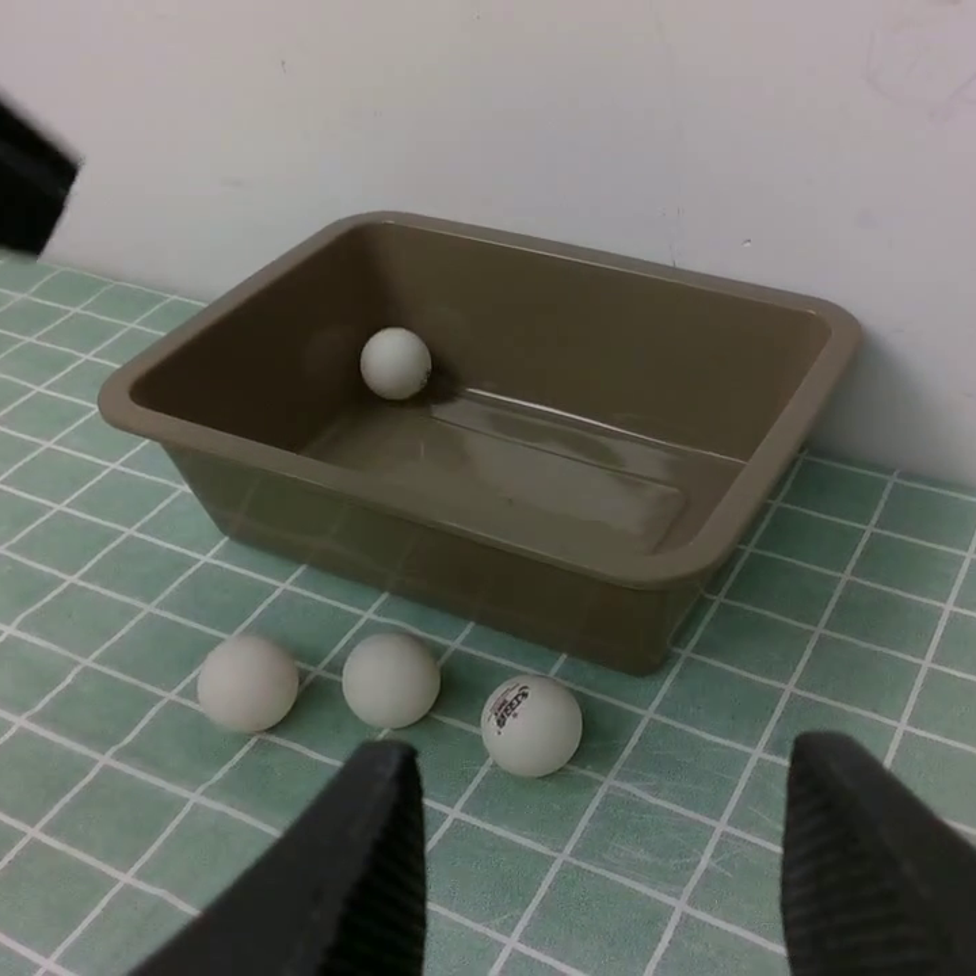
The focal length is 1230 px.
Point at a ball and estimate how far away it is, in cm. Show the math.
Pixel: (388, 668)
Opposite edges: (342, 681), (439, 681)
Span in pixels = 439 − 342 = 97 px
True span ≈ 4.0 cm
Distance = focal length × true span ÷ span in pixels = 1230 × 4.0 ÷ 97 = 50.7 cm
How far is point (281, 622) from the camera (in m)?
0.583
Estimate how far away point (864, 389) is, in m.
0.636
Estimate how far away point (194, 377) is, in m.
0.591
